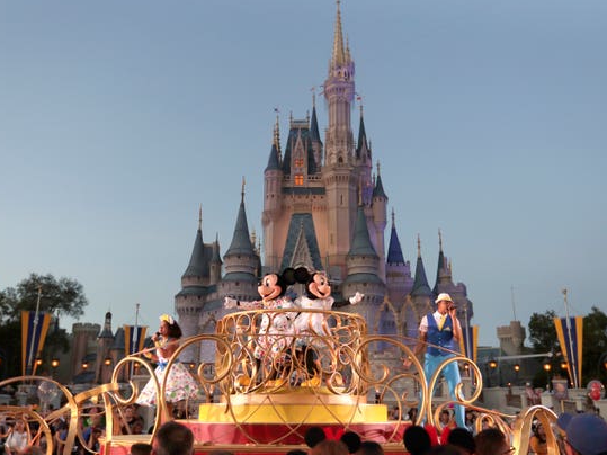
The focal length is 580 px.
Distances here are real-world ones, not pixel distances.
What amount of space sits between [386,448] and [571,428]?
1.95m

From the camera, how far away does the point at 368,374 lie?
19.7 feet

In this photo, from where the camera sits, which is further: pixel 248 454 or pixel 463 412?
pixel 463 412

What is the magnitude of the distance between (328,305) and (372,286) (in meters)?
45.1

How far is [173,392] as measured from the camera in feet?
23.3

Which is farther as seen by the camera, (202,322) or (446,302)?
(202,322)

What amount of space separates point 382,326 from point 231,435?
47480 millimetres

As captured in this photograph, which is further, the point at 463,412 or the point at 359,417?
the point at 463,412

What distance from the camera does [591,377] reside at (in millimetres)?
39970

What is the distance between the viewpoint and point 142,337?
1330 inches

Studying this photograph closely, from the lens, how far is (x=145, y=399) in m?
6.74

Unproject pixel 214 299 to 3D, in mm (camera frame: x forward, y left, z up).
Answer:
(53915, 8247, -6635)

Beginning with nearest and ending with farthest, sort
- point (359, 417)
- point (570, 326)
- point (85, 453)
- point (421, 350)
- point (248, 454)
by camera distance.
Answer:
point (248, 454) → point (359, 417) → point (421, 350) → point (85, 453) → point (570, 326)

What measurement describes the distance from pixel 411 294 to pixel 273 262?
46.8 ft

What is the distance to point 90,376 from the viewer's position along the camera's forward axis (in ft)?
184

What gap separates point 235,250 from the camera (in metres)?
53.6

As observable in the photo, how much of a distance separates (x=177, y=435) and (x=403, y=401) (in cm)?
371

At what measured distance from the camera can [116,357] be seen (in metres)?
51.8

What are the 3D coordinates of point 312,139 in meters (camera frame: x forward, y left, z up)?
(66.11, -1.04, 10.08)

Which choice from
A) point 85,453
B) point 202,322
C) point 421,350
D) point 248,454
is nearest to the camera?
point 248,454

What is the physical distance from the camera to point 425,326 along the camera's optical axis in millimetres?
7089

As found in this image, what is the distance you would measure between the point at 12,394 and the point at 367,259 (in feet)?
101

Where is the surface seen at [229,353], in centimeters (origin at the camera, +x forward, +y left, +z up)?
(503, 64, -109)
